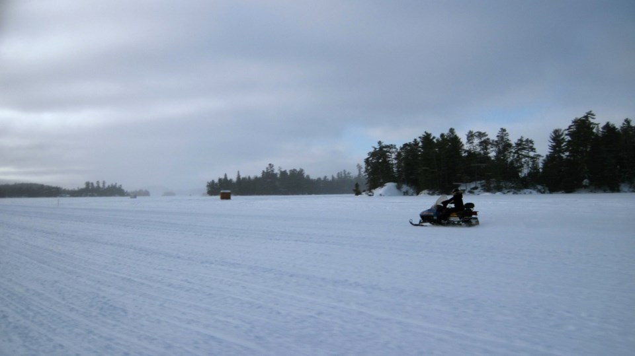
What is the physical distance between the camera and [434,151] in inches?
2621

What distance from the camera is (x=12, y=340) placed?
4.45m

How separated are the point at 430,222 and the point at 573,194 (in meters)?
41.0

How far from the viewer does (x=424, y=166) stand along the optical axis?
222ft

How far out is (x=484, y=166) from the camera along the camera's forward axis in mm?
67625

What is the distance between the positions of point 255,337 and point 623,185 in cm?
6546

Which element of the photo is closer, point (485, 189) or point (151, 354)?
point (151, 354)

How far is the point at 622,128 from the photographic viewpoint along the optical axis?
6600 cm

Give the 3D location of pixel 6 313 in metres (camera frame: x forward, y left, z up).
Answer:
(5.42, 4.74, -2.06)

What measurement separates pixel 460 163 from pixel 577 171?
17422 millimetres

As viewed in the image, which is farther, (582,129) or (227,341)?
(582,129)

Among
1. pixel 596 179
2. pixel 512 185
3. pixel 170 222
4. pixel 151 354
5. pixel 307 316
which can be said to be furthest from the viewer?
pixel 512 185

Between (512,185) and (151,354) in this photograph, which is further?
(512,185)

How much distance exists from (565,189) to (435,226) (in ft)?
172

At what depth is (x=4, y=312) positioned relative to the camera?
215 inches

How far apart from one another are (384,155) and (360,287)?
75.2m

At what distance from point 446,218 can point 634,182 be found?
174 ft

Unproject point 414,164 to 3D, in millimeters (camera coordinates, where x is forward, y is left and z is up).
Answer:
(73312, -19963, 2725)

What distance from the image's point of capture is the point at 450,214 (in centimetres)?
1538

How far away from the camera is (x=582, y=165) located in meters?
54.8

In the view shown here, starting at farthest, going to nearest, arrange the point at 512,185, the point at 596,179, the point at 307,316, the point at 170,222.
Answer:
the point at 512,185, the point at 596,179, the point at 170,222, the point at 307,316

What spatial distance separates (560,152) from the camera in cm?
5788

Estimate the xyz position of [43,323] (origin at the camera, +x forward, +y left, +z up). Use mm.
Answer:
(4906, 3771, -2015)
